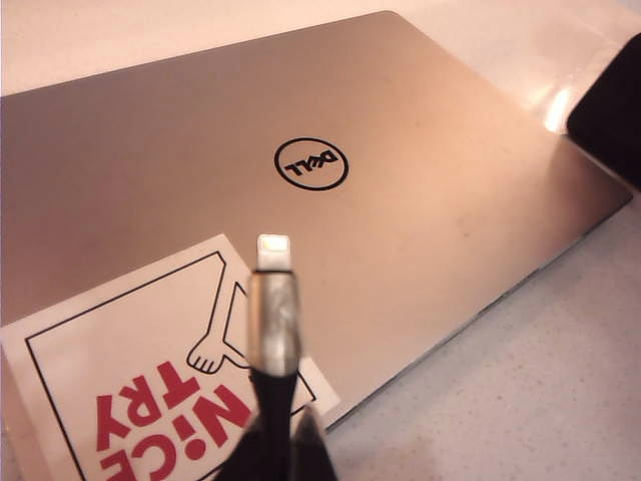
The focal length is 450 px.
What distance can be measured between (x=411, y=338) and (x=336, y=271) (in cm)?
4.4

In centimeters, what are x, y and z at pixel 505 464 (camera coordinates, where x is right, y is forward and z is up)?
(7.3, 19.0, -9.3)

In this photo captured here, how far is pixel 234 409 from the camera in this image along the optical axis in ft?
0.54

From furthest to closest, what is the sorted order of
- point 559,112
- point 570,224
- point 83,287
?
point 559,112, point 570,224, point 83,287

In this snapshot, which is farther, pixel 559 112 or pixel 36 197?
pixel 559 112

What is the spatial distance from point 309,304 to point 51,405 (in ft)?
0.33

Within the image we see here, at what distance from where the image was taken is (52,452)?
0.15 m

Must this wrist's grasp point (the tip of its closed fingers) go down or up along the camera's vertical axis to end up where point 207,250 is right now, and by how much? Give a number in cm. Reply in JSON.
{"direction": "up", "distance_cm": 3.4}

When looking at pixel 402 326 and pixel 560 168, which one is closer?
pixel 402 326

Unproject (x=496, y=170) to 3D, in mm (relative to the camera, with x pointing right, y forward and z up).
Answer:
(98, 268, 42)

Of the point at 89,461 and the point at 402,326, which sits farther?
the point at 402,326

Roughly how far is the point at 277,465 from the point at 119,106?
22.0 centimetres

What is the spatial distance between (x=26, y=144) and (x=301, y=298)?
152mm

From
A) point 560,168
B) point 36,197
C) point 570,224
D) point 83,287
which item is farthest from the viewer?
point 560,168

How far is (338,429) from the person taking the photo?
186 mm

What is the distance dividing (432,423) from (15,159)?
22.3 centimetres

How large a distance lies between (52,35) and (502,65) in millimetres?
342

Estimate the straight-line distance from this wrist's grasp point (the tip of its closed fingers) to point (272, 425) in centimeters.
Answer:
0.6

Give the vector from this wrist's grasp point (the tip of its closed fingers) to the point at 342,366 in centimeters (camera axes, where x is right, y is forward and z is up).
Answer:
(1.4, 8.6, -1.2)

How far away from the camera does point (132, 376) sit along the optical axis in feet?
0.54

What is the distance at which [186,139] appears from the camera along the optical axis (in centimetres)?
23.9

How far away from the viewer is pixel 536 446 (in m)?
0.20

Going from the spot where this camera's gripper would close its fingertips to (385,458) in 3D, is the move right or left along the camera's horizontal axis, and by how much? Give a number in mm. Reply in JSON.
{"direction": "right", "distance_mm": 32}

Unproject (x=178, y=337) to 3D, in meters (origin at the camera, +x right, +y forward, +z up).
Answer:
(-0.058, 0.176, -0.037)

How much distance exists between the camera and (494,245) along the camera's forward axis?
0.765 ft

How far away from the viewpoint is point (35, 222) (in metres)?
0.19

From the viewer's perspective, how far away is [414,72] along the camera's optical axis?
1.037ft
